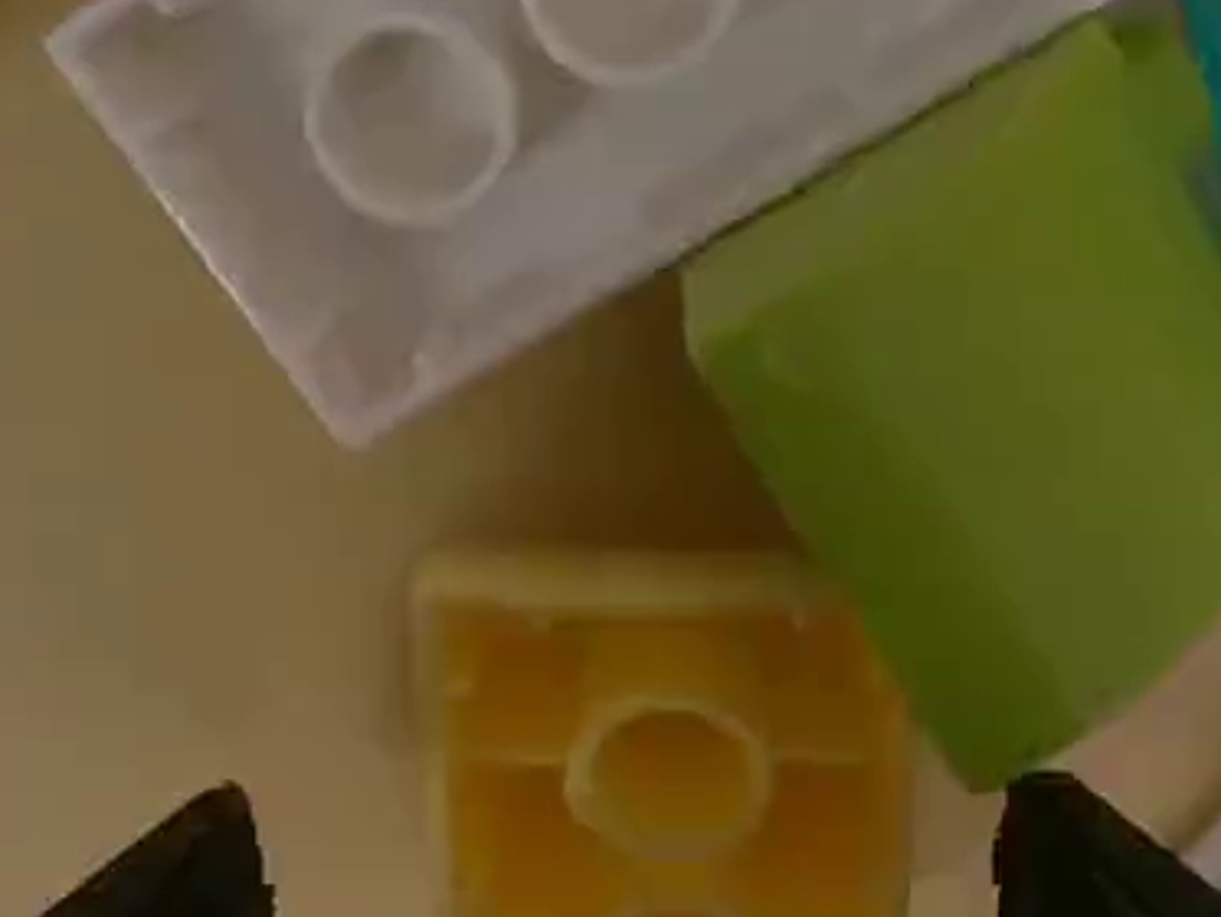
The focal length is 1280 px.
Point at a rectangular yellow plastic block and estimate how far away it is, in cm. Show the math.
Position in the image: (672, 898)
Endpoints: (443, 853), (908, 853)
Apparent span = 908 - 443 = 465 px
True span ~ 3.3 cm
Depth = focal length * true span / apparent span = 1280 * 3.3 / 465 = 9.1 cm
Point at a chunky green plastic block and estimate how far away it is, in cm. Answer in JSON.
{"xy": [1032, 424], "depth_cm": 7.2}
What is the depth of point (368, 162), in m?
0.082
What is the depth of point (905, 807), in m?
0.089
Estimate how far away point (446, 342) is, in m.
0.085
